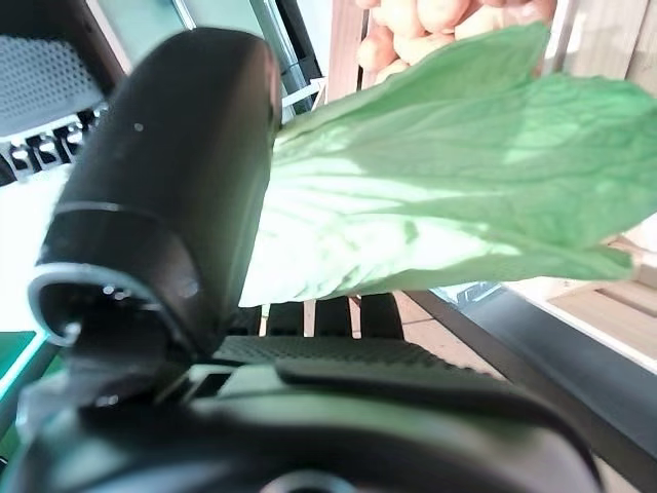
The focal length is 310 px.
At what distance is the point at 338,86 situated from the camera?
1.908ft

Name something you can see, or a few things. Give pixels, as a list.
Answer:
- cabbage (430, 194)

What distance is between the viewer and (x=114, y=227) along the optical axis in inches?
1.96

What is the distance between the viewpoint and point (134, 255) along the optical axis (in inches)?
1.92

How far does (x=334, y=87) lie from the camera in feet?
1.901

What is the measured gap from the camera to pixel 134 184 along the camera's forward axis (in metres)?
0.053

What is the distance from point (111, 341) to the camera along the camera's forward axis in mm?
52
